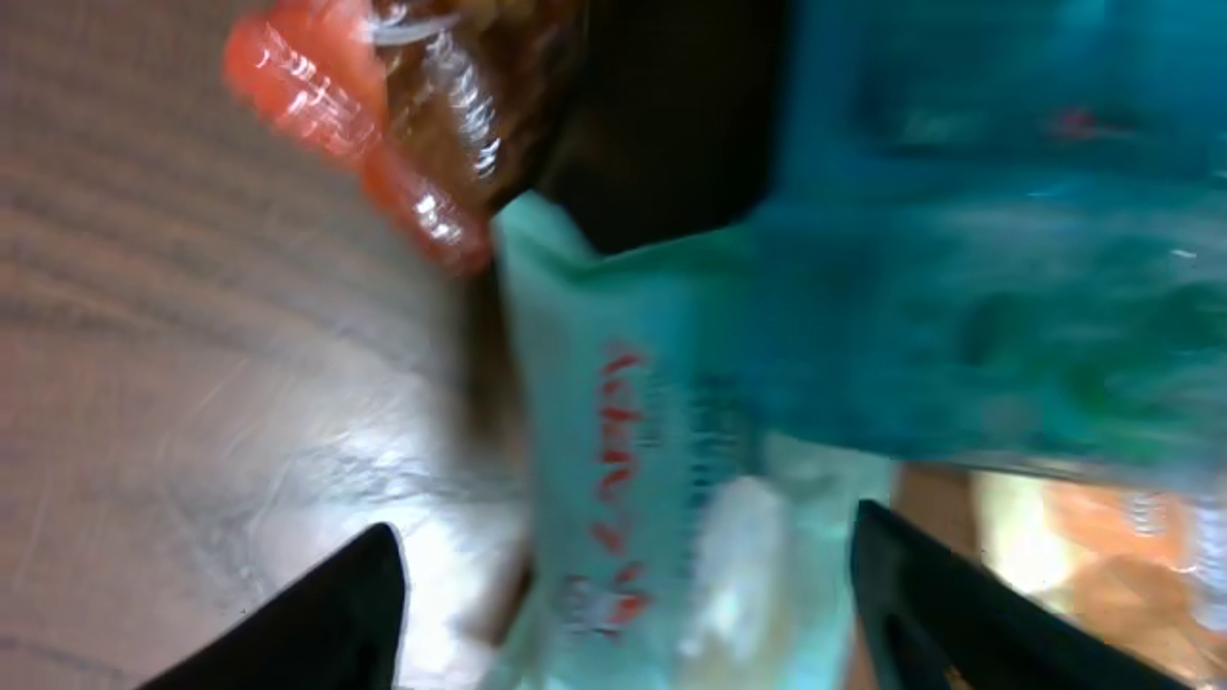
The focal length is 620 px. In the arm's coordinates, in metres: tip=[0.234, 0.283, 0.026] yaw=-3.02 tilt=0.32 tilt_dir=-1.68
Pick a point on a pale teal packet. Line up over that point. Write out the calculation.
Pale teal packet: at (652, 460)
Where the gripper would land: (605, 559)
Offset right in the picture ≈ 0.008 m
Offset up in the picture ≈ 0.015 m
Picture right, in the arm's axes = (cos(yaw), sin(yaw)) = (cos(-3.02), sin(-3.02)) = (-0.993, -0.121)
Picture up, in the arm's axes = (-sin(yaw), cos(yaw)) = (0.121, -0.993)
Move = offset right × picture right + offset up × picture up = 0.008 × (-0.993, -0.121) + 0.015 × (0.121, -0.993) = (-0.006, -0.016) m
Target = tip + move = (0.234, 0.283) + (-0.006, -0.016) = (0.228, 0.267) m
Distance to move = √((-0.006)² + (-0.016)²) = 0.017 m
Lined up before moving (within 0.02 m)? 0.017 < 0.02, so yes
